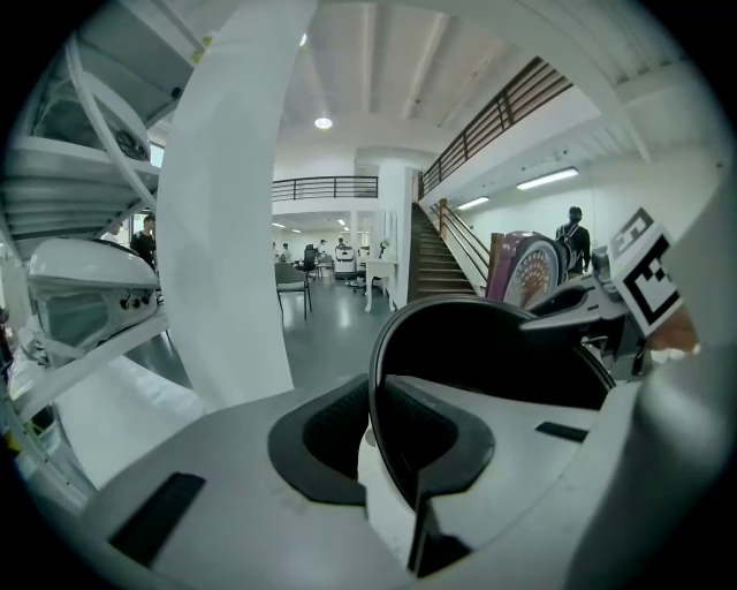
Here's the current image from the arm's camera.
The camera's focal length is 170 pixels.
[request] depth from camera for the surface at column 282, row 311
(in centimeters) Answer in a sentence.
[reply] The estimated depth of the surface at column 282, row 311 from the camera is 251.3 cm.
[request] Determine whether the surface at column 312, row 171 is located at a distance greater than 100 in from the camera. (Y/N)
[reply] Y
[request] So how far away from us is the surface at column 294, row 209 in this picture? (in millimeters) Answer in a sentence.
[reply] Seen from the camera, the surface at column 294, row 209 lies at a depth of 5115 mm.
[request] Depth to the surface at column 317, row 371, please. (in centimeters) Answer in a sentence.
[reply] The surface at column 317, row 371 is at a depth of 136.2 cm.
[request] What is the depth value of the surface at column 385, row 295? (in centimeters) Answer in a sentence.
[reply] The range from the camera to the surface at column 385, row 295 is 341.1 cm.
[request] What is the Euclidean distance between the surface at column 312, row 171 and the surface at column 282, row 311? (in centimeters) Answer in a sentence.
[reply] The surface at column 282, row 311 lies at a distance from the surface at column 312, row 171 of about 483.5 cm.
